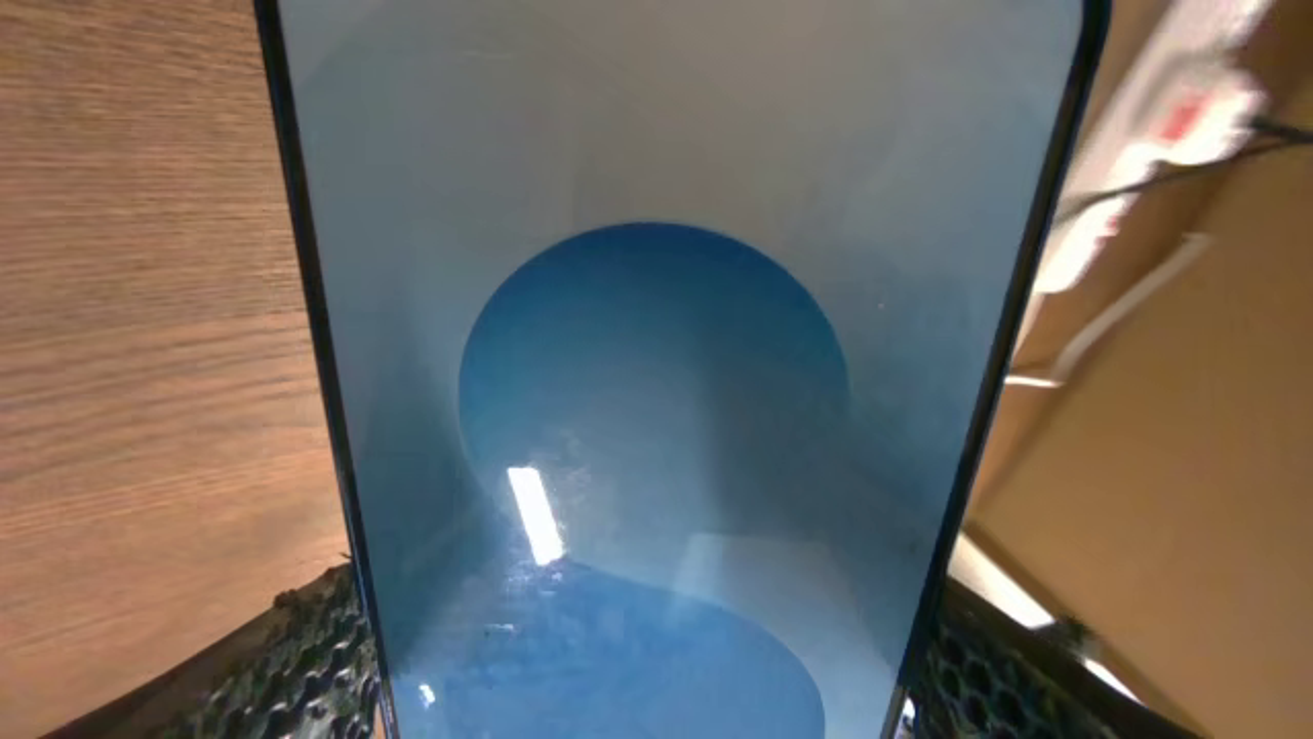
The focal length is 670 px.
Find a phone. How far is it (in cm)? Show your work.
Position in the image: (671, 214)
Edges: (319, 369), (1004, 369)
Span in pixels = 1004 - 319 = 685 px
Actual span ≈ 7.9 cm
Distance = focal length * actual span / span in pixels = 670 * 7.9 / 685 = 7.7 cm
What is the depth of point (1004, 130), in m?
0.066
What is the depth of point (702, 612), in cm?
9.0
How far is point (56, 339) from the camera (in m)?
0.152
